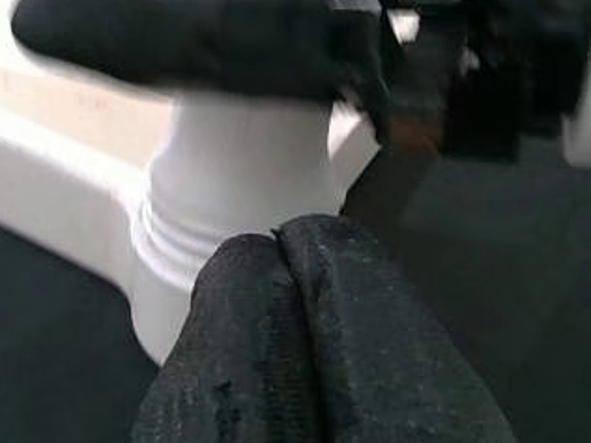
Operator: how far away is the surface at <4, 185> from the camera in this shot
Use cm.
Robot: Its depth is about 20.7 centimeters.
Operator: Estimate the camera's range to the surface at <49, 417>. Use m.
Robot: 0.172 meters or so.
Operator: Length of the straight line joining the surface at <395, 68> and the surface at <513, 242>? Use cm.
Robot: Around 15.9 centimeters, point to point.
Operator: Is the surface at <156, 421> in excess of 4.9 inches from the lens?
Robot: No
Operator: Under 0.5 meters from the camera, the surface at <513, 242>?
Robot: Yes
